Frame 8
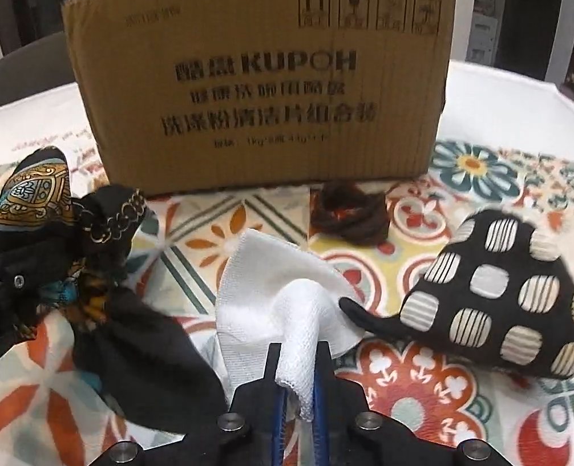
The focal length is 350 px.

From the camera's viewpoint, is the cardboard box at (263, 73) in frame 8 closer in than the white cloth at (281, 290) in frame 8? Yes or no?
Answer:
No
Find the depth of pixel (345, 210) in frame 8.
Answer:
I'd estimate 217 mm.
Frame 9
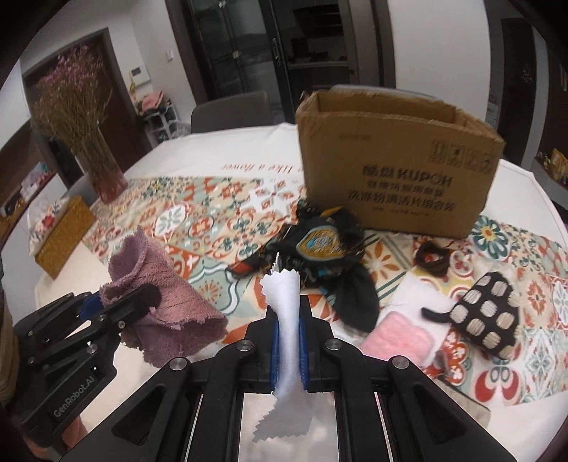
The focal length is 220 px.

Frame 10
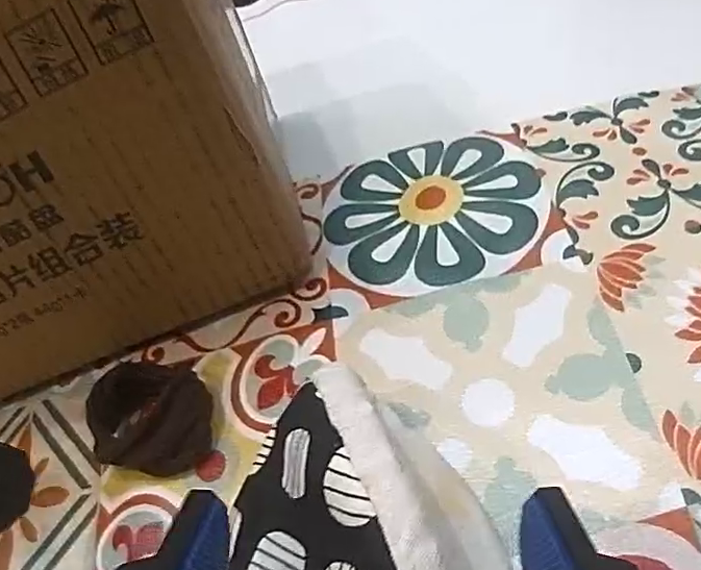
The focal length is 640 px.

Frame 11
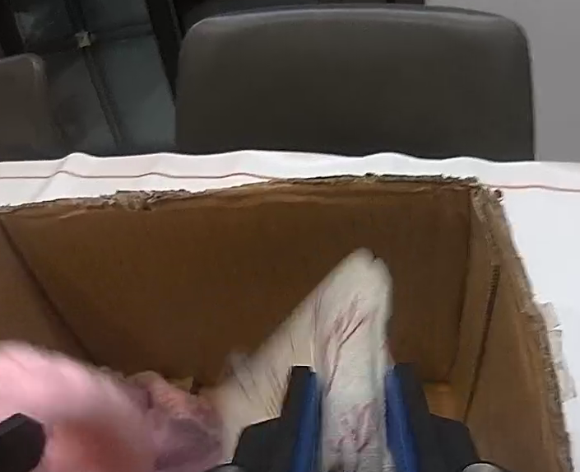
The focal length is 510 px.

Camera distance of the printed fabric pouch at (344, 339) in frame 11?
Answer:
It's roughly 132 mm from the lens.
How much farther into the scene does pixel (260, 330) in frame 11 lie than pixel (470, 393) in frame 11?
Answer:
Pixel (260, 330) in frame 11 sits 36 mm further back.
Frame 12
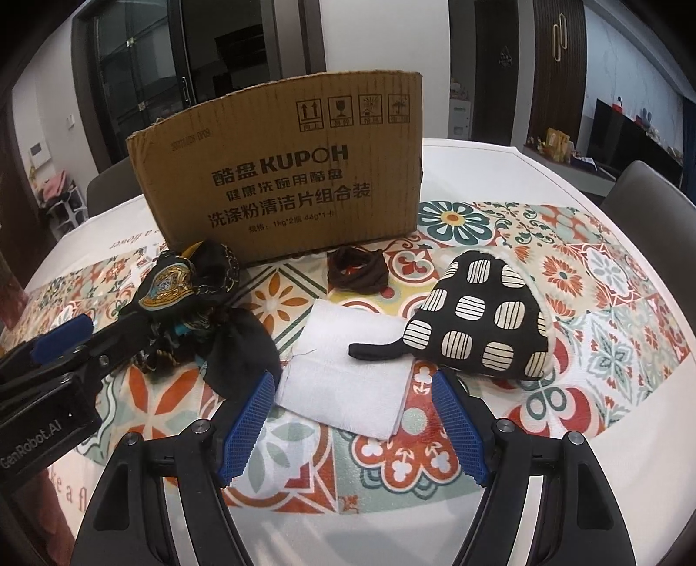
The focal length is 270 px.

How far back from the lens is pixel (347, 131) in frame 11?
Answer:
It's 490 mm away.
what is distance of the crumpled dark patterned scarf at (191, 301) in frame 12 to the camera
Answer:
Somewhere near 144 mm.
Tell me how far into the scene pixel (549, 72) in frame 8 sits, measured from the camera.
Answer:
Approximately 1869 mm.
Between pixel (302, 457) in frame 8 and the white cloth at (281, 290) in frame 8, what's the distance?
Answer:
approx 69 mm
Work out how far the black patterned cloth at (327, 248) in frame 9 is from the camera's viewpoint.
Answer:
I'd estimate 199 mm.
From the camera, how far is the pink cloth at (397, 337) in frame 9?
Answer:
The depth is 146 mm.
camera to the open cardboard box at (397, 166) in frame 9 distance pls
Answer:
I'd say 193 mm.
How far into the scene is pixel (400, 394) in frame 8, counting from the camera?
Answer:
136 mm from the camera.
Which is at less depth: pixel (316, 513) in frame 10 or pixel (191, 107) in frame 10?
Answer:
The nearer one is pixel (316, 513) in frame 10.
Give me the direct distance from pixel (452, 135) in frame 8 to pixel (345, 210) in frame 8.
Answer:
~170 mm
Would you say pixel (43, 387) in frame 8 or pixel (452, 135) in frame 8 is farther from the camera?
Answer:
I think pixel (452, 135) in frame 8.
